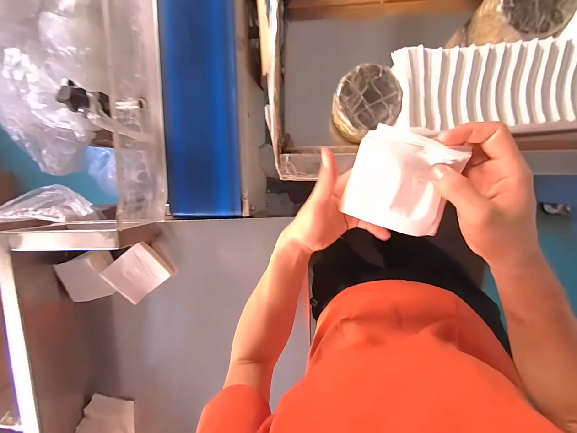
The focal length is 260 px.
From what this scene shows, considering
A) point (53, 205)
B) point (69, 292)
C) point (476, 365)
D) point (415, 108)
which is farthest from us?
point (53, 205)

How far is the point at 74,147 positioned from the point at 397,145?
869 millimetres

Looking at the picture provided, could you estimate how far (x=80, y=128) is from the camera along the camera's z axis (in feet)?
2.22

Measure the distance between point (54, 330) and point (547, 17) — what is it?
91.0cm

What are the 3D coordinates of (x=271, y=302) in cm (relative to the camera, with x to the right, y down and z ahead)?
(-2.3, 11.8, 35.2)

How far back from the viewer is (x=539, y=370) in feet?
0.88

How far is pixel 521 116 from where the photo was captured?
30.2 cm

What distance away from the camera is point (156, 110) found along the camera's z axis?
47.3 cm

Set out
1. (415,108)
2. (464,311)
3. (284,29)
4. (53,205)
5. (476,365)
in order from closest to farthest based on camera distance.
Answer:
1. (476,365)
2. (415,108)
3. (464,311)
4. (284,29)
5. (53,205)

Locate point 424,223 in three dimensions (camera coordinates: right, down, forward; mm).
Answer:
(140, 7, 265)

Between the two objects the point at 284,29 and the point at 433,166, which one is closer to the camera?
the point at 433,166

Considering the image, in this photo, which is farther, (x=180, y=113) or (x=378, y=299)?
(x=180, y=113)

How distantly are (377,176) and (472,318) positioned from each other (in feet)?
0.98

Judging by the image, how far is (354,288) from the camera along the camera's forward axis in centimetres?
46.6

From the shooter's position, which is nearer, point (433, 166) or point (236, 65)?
point (433, 166)

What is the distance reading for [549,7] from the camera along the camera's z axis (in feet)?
0.98

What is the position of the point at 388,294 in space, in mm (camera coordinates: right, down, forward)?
(163, 127, 418)

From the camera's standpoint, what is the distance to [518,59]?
29.7 cm

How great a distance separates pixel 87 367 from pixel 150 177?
46.4 cm

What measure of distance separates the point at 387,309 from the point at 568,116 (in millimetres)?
325

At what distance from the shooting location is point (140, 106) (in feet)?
1.41

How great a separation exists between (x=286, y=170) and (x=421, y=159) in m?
0.19

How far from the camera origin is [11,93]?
65.3cm
